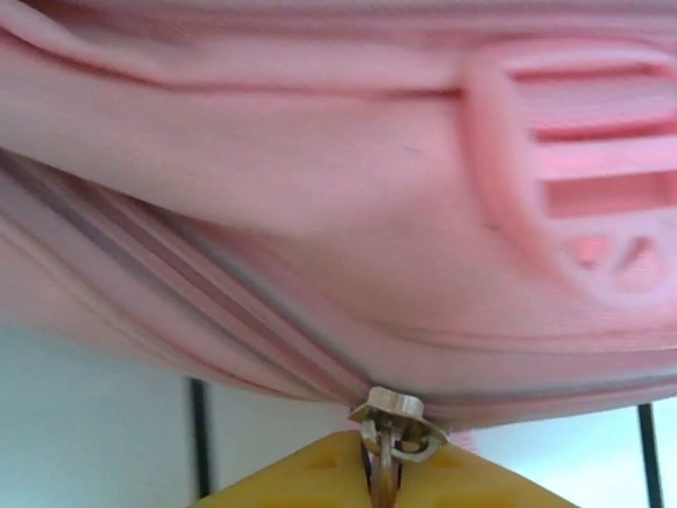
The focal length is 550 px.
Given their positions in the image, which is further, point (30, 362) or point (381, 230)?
point (30, 362)

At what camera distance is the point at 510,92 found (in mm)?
81

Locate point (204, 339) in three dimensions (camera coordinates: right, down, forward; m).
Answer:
(-0.022, 0.014, 0.093)

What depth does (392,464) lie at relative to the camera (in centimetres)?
7.7

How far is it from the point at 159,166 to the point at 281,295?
0.027 m

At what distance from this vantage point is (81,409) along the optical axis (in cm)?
10.9

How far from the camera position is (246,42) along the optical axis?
82 millimetres

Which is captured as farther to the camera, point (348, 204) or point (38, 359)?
point (38, 359)

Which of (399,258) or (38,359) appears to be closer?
(399,258)

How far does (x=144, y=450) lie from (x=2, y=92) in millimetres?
69

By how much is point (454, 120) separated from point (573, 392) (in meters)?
0.052

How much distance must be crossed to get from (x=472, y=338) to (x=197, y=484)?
62mm

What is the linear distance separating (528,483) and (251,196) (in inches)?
2.16

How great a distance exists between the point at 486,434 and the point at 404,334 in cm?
4.1

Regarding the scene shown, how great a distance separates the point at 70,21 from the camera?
79 mm

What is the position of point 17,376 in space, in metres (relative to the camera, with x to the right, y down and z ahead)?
(-0.062, 0.023, 0.108)

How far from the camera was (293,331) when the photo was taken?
92mm

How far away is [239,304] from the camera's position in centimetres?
9.2

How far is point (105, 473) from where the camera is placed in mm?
108

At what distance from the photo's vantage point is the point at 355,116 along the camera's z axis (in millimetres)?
83

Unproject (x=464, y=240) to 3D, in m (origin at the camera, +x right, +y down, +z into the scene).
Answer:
(0.020, -0.002, 0.087)
